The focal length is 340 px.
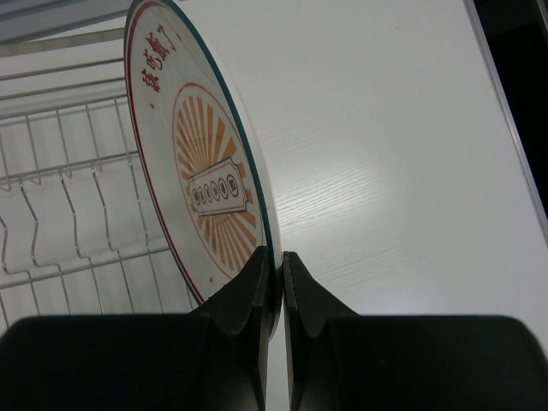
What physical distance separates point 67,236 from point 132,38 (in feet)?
0.864

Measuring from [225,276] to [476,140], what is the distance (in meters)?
0.395

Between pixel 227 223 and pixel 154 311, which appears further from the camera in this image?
pixel 154 311

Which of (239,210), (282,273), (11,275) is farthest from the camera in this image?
(11,275)

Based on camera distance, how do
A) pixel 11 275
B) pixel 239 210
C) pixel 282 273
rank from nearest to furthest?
pixel 282 273
pixel 239 210
pixel 11 275

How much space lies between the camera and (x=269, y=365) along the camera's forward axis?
386mm

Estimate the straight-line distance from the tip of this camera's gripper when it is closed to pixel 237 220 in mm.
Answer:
33

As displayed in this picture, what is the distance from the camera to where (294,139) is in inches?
15.90

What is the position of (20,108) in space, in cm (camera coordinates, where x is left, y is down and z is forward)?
(28.3, -11.1, 36.3)

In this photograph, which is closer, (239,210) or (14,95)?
(239,210)

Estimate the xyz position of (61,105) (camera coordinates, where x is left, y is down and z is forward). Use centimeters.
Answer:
(24.2, -11.5, 36.7)

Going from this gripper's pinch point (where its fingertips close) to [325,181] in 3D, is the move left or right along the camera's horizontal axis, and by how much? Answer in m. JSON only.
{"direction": "right", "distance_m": 0.058}

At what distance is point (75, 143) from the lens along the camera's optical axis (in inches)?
14.53

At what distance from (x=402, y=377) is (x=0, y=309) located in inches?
17.87

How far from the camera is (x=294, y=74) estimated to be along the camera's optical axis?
0.407 metres

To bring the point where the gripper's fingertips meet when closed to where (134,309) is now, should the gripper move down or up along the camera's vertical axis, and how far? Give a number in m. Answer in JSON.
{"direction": "down", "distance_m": 0.089}

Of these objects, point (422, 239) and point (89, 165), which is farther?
point (422, 239)

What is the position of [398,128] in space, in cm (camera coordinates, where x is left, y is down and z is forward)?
(-14.9, -10.2, 42.2)

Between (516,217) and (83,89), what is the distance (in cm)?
55.4

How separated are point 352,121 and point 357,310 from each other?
0.757ft

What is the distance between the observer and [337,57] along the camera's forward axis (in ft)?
1.364

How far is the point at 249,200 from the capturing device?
0.510ft

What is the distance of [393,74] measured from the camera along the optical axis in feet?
1.393

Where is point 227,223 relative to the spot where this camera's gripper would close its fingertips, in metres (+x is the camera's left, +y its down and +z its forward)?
(0.026, -0.014, 0.033)

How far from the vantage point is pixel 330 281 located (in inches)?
15.83

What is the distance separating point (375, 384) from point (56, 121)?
0.438 metres

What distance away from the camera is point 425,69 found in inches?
16.96
